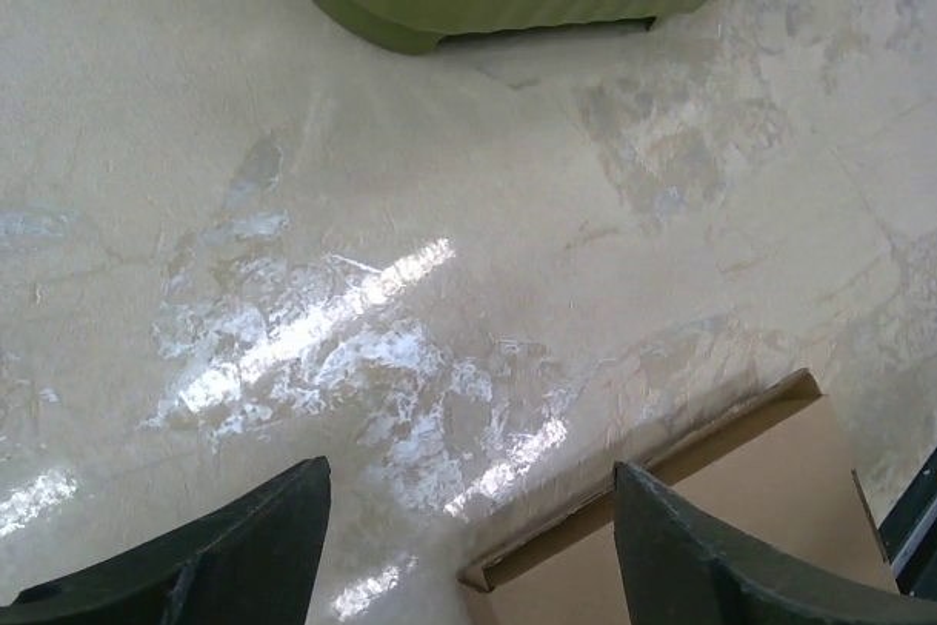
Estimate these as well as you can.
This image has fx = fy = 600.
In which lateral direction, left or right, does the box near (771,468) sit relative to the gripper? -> right
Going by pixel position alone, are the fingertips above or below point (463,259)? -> below
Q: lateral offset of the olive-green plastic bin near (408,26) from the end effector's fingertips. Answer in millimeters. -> left 27 millimeters
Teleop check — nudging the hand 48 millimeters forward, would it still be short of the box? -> yep
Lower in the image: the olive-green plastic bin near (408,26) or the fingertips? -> the fingertips
